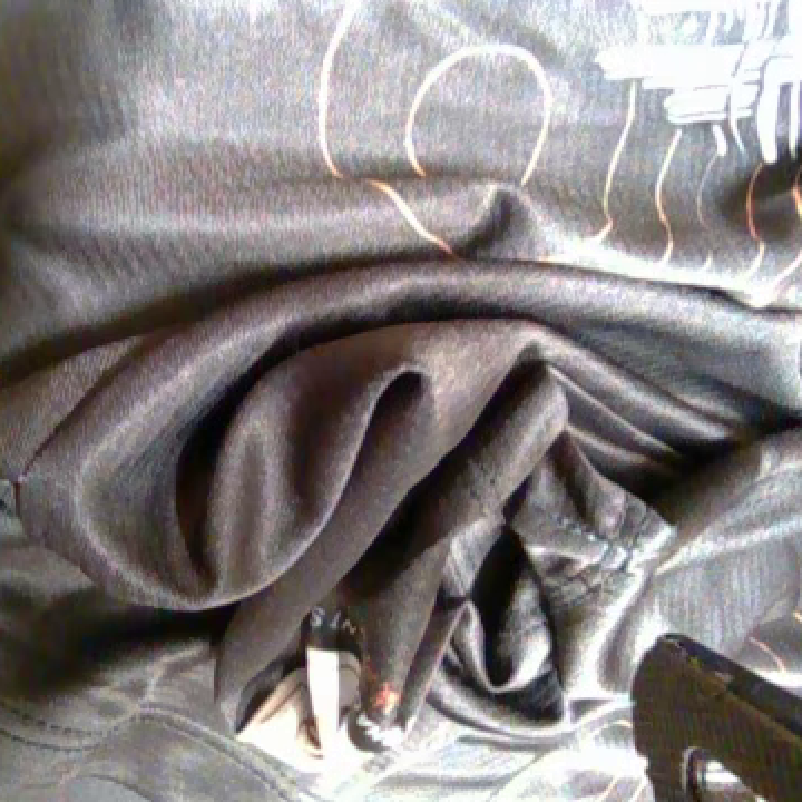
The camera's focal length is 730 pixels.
> In the gripper's frame, what is the left/right and up/down move toward the fabric at (433, 319)? [m]
Approximately 0.020m to the right and 0.037m up.
